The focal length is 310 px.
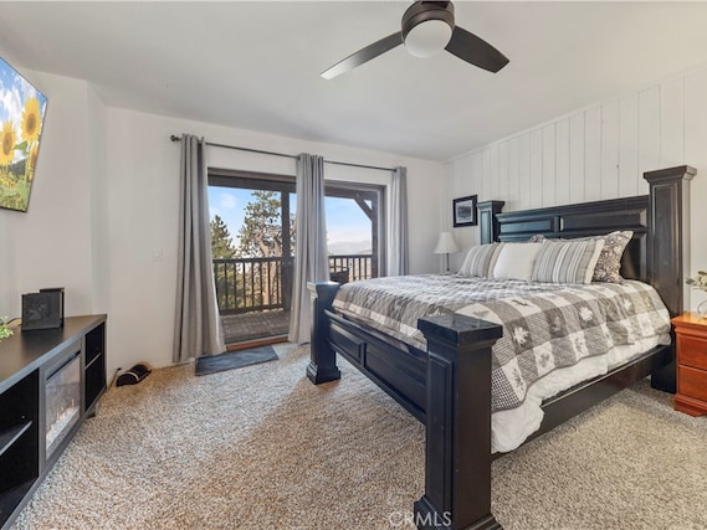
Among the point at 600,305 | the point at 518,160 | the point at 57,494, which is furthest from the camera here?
the point at 518,160

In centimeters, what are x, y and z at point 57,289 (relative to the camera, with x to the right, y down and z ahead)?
(-189, 16, 204)

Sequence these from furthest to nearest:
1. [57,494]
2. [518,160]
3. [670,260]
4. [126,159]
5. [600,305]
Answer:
[518,160] > [126,159] > [670,260] > [600,305] > [57,494]

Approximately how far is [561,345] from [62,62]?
3.67 m

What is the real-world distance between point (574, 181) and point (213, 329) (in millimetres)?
3990

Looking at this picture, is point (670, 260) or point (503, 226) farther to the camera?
point (503, 226)

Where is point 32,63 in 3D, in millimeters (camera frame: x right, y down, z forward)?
(-2244, -1412, 2234)

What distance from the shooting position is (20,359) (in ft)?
4.76

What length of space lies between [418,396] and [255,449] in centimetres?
98

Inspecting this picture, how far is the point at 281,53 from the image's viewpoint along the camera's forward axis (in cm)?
213

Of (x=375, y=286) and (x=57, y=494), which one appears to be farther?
(x=375, y=286)

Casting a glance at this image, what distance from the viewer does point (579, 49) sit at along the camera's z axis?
2044 mm

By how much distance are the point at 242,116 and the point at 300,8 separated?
1.59 metres

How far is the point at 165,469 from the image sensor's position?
1632 millimetres

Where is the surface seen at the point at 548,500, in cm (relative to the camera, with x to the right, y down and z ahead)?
(86, 104, 135)

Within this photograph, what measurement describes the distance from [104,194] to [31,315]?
134cm

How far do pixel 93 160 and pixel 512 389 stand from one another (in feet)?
11.0

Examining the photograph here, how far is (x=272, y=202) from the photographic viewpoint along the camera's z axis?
392cm

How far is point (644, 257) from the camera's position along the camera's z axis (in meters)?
2.51

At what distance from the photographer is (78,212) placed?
2.44 meters

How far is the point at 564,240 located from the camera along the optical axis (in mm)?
2906

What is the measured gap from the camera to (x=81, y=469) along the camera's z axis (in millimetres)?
1649

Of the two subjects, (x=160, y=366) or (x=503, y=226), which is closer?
(x=160, y=366)
